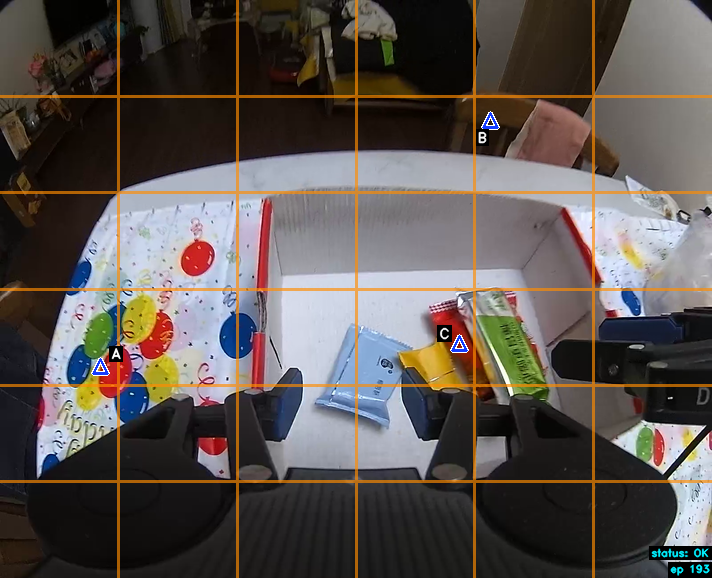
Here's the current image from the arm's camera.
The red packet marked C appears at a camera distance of 28 centimeters.
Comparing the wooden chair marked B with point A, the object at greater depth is the wooden chair marked B.
